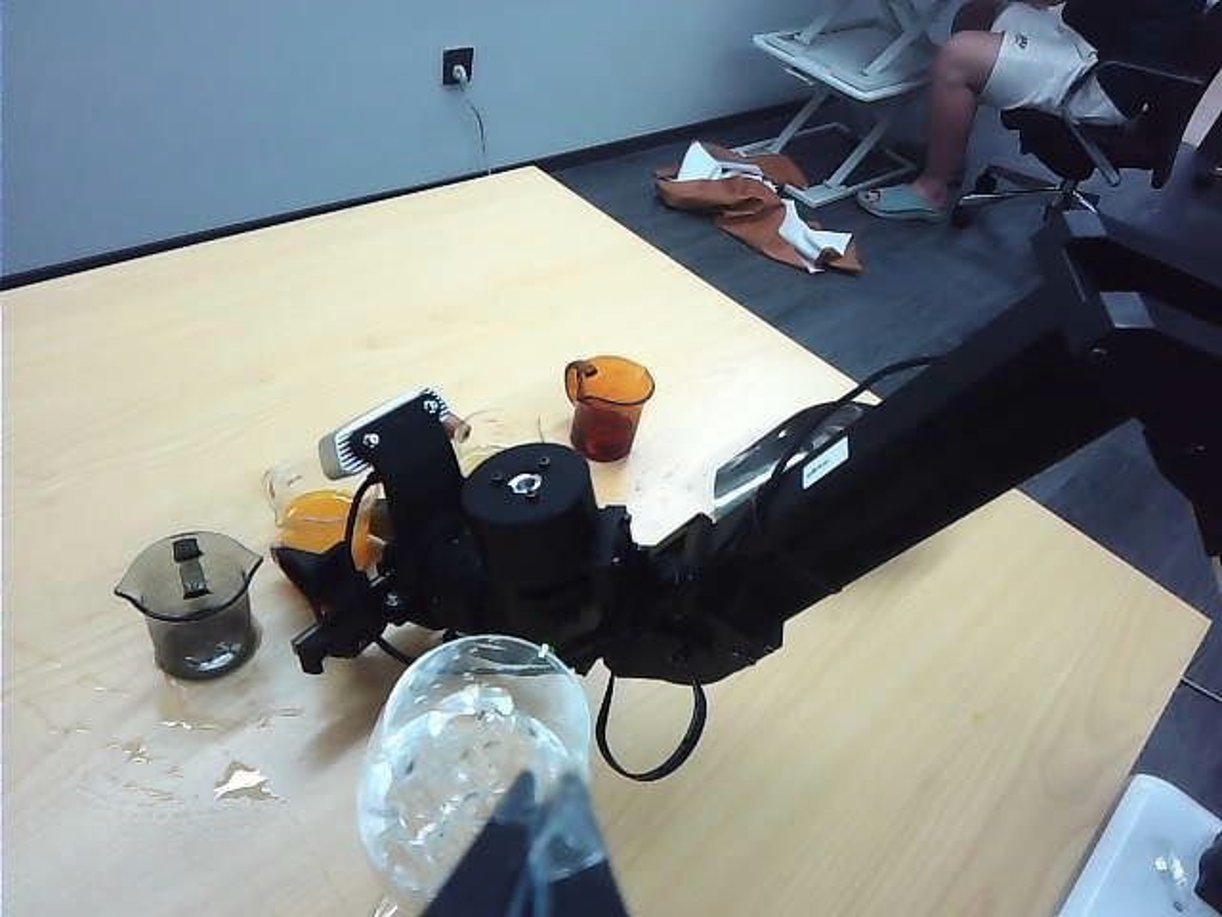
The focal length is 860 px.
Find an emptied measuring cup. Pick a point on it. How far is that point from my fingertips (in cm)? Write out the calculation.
Where the fingertips would meet: pixel (542, 808), depth ≈ 9.5 cm
Emptied measuring cup: pixel (188, 581), depth ≈ 47.9 cm
Ahead = object depth − fingertip depth = 47.9 − 9.5 = 38.4 cm
Right of the fingertips ≈ -23.2 cm
Down from the fingertips ≈ 2.8 cm
Straight-line distance = √(ahead² + right² + down²) = √(38.4² + (-23.2)² + 2.8²) = 45.0 cm
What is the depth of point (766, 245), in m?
2.75
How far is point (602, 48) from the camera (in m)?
2.66
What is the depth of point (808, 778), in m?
0.50
